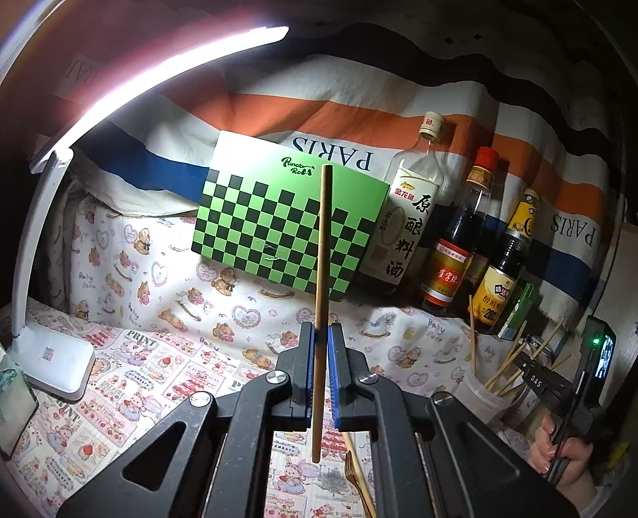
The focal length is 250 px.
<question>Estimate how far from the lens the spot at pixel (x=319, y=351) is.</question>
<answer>approx. 4.5 in</answer>
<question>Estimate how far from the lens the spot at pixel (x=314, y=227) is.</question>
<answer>approx. 9.0 in</answer>
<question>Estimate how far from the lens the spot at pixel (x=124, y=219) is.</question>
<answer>approx. 9.9 in</answer>
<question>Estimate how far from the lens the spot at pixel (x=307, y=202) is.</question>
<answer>approx. 8.7 in</answer>
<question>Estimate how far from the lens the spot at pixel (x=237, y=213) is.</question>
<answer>approx. 8.9 in</answer>
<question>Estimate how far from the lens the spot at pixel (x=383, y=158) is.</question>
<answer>approx. 13.2 in</answer>
